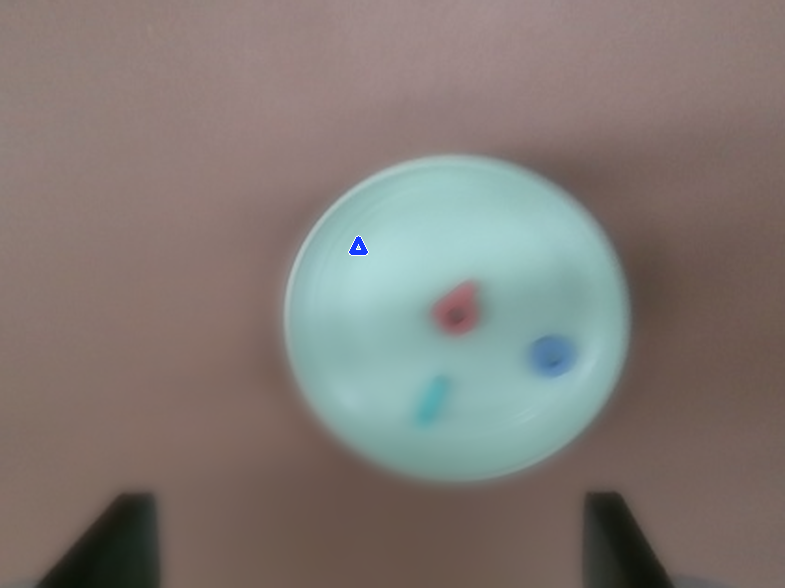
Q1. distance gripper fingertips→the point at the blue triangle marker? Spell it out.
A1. eleven inches

